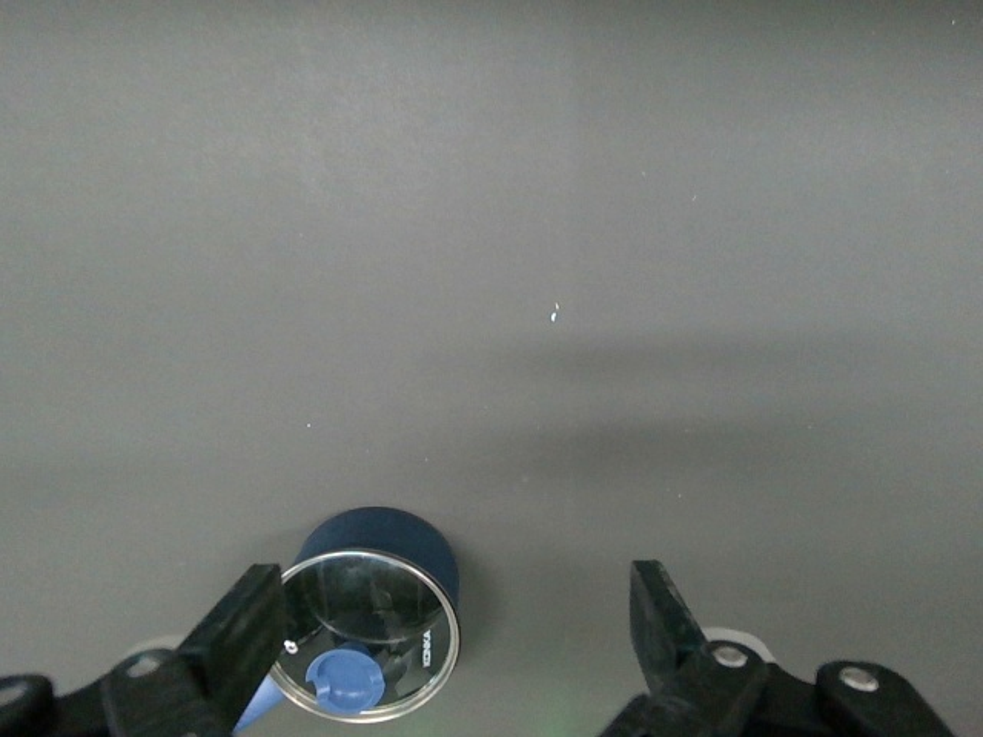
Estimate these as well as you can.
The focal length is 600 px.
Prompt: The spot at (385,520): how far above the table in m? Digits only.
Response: 0.018

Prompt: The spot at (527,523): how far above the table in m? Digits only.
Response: 0.000

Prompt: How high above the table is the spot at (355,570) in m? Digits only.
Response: 0.081

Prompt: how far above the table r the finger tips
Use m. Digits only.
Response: 0.363

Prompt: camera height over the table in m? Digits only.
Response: 0.505

